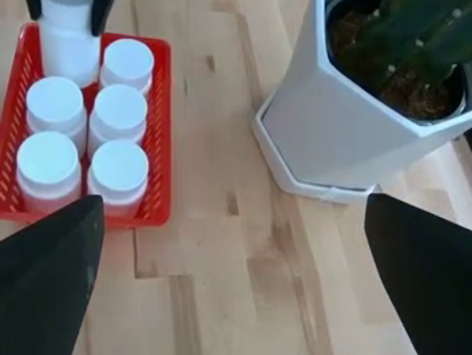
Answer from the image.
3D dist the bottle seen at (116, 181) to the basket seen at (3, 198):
7.0 cm
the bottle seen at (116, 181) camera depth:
26.7 cm
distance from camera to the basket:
26.4 cm
